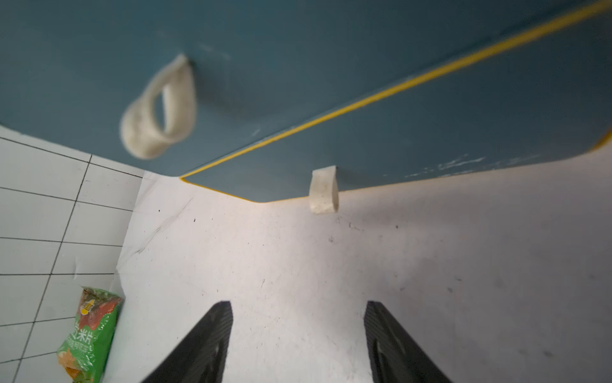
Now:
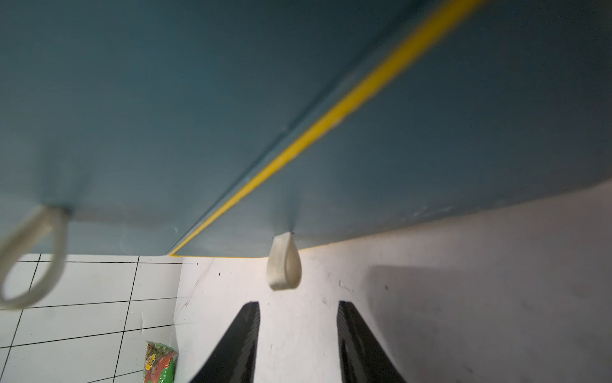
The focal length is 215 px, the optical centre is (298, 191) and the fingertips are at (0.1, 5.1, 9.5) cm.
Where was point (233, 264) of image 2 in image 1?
[217, 210]
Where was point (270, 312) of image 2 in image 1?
[265, 252]
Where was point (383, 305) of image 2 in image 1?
[393, 241]
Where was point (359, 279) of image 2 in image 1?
[370, 221]
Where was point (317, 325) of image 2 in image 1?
[322, 260]
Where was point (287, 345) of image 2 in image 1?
[284, 278]
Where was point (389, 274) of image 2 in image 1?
[402, 216]
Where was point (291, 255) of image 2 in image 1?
[335, 185]
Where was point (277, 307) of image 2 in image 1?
[274, 247]
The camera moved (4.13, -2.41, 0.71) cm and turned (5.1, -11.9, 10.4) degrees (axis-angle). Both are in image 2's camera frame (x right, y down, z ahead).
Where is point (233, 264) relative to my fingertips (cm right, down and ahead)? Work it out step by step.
In image 1: (217, 210)
Lens distortion: small
Without the rotation = (217, 210) rotated by (-5.1, 11.9, -10.4) degrees = (270, 238)
Shift in x = 270 - 233 = 37 px
Pixels from centre = 270 - 298 = -28 px
Depth = (focal length · move right - pixels from centre · move ahead) / shift = (215 · 4.13 - (-28) · 0.71) / 37 = (887.95 - (-19.88)) / 37 = 907.83 / 37 = 24.5 cm
Right of the camera ≈ -7.4 cm
Down from the camera ≈ 7.8 cm
From the fingertips = (right, down, depth) - fingertips = (-7.4, 7.8, 24.5) - (0.1, 5.1, 9.5) = (-7.5, 2.7, 15.0) cm
Between the fingers? no
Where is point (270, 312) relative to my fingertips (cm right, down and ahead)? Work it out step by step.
In image 1: (265, 252)
Lens distortion: small
Without the rotation = (265, 252) rotated by (-5.1, 11.9, -10.4) degrees = (323, 274)
Shift in x = 323 - 270 = 53 px
Pixels from centre = 323 - 298 = 25 px
Depth = (focal length · move right - pixels from centre · move ahead) / shift = (215 · 4.13 - 25 · 0.71) / 53 = (887.95 - 17.75) / 53 = 870.2 / 53 = 16.4 cm
Right of the camera ≈ -2.1 cm
Down from the camera ≈ 8.6 cm
From the fingertips = (right, down, depth) - fingertips = (-2.1, 8.6, 16.4) - (0.1, 5.1, 9.5) = (-2.2, 3.5, 6.9) cm
Between the fingers? no
